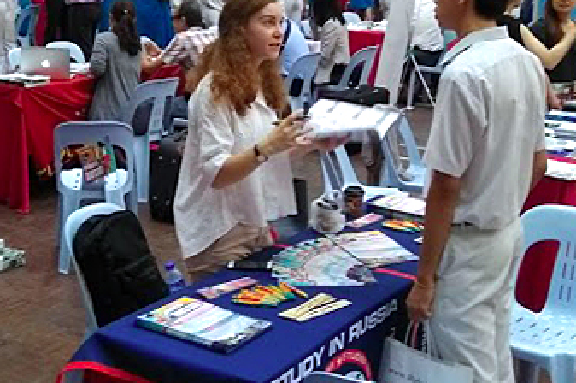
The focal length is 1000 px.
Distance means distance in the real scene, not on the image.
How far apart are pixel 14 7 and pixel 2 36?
0.44 m

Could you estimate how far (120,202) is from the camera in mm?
4725

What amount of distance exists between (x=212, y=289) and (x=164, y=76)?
4249 mm

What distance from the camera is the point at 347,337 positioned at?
7.92 feet

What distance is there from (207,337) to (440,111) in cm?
73

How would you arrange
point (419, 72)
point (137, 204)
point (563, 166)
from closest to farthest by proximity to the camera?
point (563, 166)
point (137, 204)
point (419, 72)

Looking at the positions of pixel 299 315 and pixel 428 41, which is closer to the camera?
pixel 299 315

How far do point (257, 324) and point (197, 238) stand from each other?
0.59 metres

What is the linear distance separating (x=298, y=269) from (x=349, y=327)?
0.36 metres

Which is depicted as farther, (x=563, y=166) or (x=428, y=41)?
(x=428, y=41)

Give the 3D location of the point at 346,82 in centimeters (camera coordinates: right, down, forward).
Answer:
(46, -86, 787)

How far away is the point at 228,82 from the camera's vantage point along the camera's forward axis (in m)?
2.79

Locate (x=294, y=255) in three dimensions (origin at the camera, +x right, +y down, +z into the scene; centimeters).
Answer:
(2, 18, 284)

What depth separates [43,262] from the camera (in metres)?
4.93

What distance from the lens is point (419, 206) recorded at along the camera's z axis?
133 inches

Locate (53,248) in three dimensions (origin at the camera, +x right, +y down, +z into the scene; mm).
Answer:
(-1191, 290, 5143)

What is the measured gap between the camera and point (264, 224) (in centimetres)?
293

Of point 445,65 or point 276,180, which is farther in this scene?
point 276,180

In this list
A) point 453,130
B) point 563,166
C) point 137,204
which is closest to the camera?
point 453,130

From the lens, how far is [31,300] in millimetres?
4445

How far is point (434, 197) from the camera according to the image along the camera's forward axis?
2.32 m

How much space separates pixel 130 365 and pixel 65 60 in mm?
4024

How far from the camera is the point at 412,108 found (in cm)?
918
